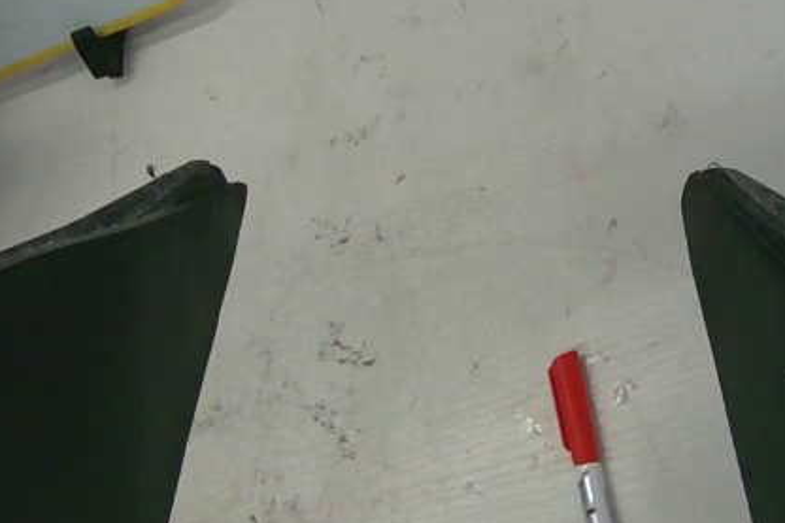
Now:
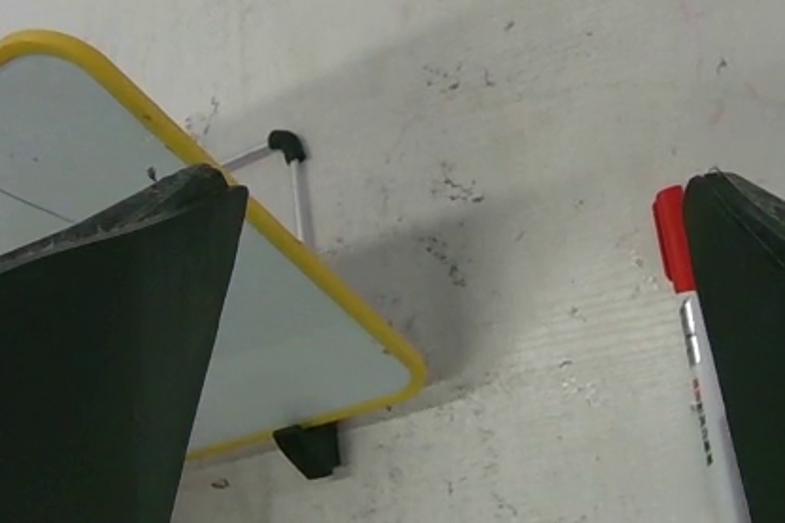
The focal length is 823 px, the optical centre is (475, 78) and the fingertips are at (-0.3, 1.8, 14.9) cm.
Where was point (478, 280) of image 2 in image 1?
[368, 452]
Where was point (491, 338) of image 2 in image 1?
[381, 517]
